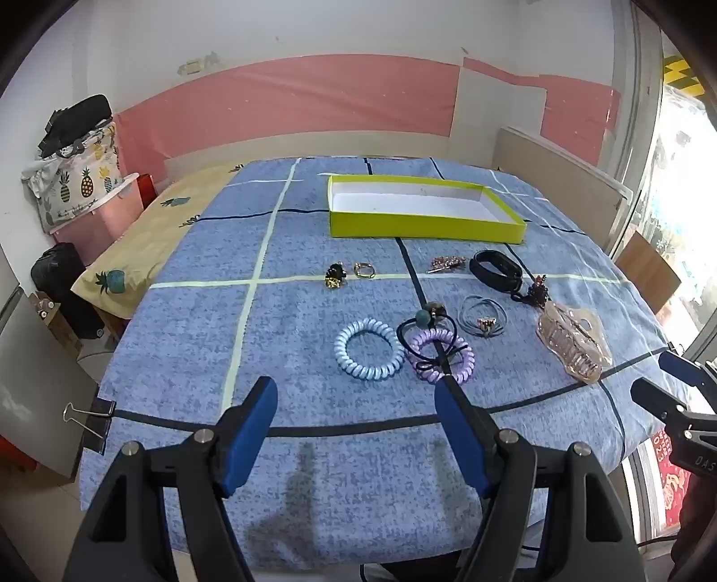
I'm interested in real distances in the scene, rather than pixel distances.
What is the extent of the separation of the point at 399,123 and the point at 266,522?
1634 mm

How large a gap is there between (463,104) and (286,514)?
1.740 meters

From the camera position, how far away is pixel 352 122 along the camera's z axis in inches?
49.14

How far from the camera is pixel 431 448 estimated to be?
0.493 feet

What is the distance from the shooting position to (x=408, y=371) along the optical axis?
19.7 centimetres

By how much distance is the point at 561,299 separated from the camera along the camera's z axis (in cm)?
26.5

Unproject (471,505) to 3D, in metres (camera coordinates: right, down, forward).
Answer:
(0.069, 0.117, 0.121)

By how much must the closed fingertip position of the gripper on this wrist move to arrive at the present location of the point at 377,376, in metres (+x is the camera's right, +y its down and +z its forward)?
(0.016, 0.014, 0.059)

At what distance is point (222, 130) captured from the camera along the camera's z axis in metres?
1.194

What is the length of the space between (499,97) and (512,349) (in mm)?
1669

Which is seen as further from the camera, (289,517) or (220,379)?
(220,379)

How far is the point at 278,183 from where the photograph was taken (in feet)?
1.535

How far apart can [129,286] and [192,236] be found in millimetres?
644

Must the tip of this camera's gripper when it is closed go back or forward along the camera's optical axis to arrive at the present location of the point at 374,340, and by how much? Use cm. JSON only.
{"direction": "forward", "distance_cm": 8.8}

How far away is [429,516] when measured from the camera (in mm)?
119

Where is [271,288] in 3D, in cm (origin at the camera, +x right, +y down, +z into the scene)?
(-8.1, -1.9, 26.0)

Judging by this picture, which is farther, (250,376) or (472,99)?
(472,99)

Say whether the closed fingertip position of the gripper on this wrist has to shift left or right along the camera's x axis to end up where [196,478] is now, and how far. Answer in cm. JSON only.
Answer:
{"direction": "left", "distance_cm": 4.2}

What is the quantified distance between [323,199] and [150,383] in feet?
1.138

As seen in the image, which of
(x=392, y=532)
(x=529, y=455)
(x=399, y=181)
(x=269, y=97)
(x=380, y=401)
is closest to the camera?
(x=529, y=455)

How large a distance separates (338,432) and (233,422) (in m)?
0.094

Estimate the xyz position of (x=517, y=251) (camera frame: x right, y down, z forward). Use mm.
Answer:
(228, -79, 333)

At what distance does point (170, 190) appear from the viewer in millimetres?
1174

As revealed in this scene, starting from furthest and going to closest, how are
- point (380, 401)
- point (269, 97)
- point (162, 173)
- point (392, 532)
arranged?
1. point (162, 173)
2. point (269, 97)
3. point (380, 401)
4. point (392, 532)

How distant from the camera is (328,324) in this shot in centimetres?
22.9

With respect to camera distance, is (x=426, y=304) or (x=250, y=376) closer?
(x=250, y=376)

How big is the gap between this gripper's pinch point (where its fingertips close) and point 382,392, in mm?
60
